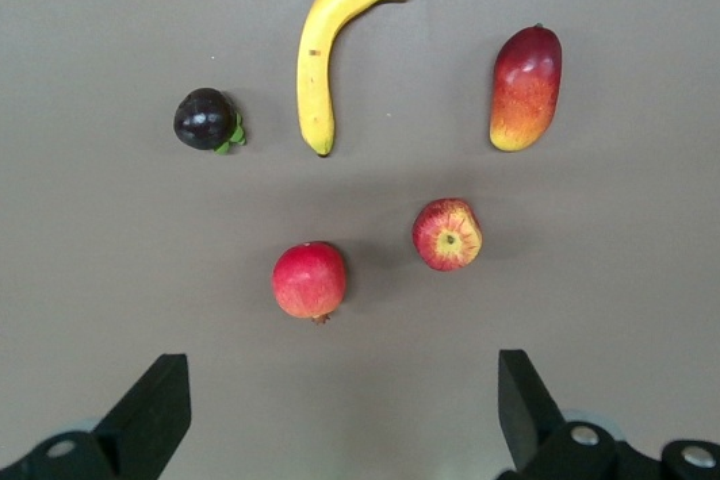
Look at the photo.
[request] Sideways, where's the small plain red fruit at pixel (309, 280) compared to the fingertips, in cm? Round it.
[reply] 6 left
[request] which way to nudge the arm for the apple at pixel (447, 233), left or right
[reply] right
[request] Robot, how far forward along the gripper's pointing direction is the small plain red fruit at pixel (309, 280) from your fingertips, in cm? Round it. Number only.
[reply] 36
[request] remaining gripper advance to the apple at pixel (447, 233), in cm? Round it. Number only.
[reply] 35
